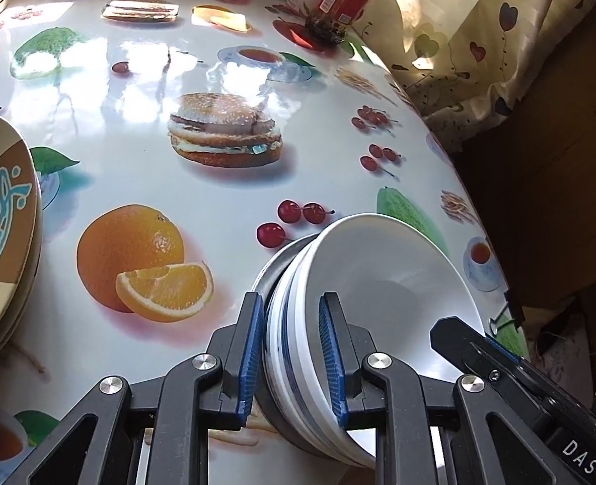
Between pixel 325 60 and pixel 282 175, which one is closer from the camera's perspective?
pixel 282 175

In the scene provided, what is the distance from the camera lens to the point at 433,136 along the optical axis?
39.2 centimetres

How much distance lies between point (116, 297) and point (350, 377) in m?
0.13

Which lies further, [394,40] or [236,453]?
[394,40]

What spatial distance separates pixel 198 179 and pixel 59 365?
0.478ft

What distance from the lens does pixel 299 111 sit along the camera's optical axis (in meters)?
0.28

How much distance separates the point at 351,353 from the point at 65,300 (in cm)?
14.5

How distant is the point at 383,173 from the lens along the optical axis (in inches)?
11.57

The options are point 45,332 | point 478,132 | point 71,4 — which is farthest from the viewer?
point 478,132

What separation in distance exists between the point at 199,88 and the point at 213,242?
14.4 cm

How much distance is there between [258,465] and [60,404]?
110mm

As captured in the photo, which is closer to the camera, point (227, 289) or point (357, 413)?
point (357, 413)

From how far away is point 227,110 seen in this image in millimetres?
236

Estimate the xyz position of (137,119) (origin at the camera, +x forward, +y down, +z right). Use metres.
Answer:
(0.192, -0.089, -0.118)

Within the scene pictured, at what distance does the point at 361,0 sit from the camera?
1.045ft

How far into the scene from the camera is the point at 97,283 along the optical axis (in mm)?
141

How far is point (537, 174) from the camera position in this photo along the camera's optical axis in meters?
0.74

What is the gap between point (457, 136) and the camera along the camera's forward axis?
58.1 centimetres

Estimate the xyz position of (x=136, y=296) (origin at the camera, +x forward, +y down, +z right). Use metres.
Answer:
(0.149, 0.030, -0.087)

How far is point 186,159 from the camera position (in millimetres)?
199

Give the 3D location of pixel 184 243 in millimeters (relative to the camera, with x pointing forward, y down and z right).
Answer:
(175, 1, -67)

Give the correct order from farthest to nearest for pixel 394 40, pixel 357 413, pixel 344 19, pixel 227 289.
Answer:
pixel 394 40
pixel 344 19
pixel 227 289
pixel 357 413

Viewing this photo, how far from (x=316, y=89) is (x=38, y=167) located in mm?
279
